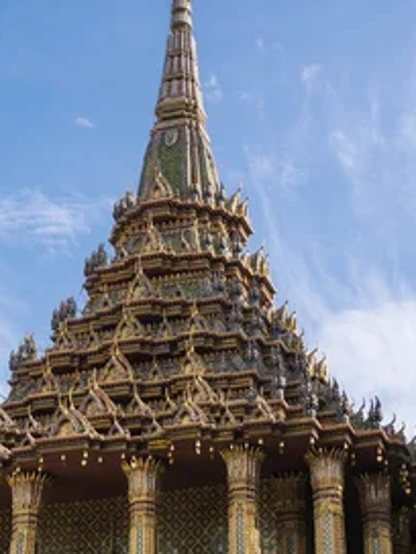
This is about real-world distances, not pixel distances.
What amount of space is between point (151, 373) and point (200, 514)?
336 centimetres

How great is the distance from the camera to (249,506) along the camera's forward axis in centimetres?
2513

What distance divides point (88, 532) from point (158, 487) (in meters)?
2.41

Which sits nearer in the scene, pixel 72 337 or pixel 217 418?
pixel 217 418

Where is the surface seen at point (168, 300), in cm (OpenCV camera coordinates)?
(-86, 51, 3085)

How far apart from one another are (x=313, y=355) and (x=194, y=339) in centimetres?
334

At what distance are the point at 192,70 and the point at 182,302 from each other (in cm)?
946

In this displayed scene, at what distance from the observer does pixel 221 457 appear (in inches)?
1026

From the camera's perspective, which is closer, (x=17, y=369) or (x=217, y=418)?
(x=217, y=418)

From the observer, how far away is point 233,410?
26.0 metres

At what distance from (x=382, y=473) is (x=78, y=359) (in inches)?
294

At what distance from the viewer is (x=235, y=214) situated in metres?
34.8

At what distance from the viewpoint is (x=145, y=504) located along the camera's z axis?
25610 millimetres

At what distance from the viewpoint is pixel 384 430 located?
26.1 metres

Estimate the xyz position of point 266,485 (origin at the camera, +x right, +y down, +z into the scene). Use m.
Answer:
(1.12, 4.01, 27.10)

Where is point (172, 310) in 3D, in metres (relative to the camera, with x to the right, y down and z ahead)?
(-0.78, 0.73, 30.86)

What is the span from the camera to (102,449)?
2595 cm

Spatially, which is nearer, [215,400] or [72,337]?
[215,400]

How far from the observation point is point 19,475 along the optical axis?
2640 cm

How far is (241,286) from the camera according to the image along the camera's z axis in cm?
3228

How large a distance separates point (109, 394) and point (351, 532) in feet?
19.1
